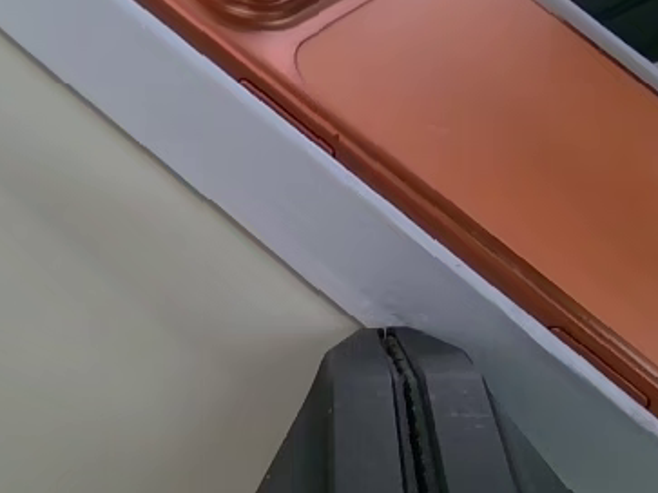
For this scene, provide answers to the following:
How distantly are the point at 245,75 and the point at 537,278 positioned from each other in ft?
0.16

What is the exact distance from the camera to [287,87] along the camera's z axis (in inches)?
3.91

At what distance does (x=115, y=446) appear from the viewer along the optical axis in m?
0.08

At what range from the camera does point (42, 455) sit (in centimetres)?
8.1

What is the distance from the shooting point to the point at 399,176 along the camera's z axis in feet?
0.32

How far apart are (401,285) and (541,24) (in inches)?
3.01

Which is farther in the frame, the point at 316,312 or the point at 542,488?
the point at 316,312

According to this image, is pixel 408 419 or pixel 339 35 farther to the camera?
pixel 339 35

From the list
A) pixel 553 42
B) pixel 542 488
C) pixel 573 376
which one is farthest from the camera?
pixel 553 42

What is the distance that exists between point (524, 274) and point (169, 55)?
2.19 inches

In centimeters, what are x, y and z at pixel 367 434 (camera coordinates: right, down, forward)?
(0.4, 1.7, 6.5)

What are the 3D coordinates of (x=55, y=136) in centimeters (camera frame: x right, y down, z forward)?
(-4.1, -1.7, 10.8)

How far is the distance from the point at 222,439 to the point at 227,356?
0.01 meters

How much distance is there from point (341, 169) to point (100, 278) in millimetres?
37

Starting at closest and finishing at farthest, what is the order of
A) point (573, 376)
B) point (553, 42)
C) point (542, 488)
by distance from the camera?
point (542, 488)
point (573, 376)
point (553, 42)

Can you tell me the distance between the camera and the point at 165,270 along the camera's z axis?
3.96 inches

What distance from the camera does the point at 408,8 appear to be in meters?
0.13

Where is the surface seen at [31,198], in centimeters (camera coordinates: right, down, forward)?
(-4.2, -0.7, 10.1)

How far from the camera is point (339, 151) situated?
0.322 ft

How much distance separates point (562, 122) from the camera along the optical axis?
0.406ft

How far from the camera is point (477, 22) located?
0.13 m

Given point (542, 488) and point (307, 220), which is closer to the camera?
point (542, 488)

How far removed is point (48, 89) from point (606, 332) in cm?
9.0
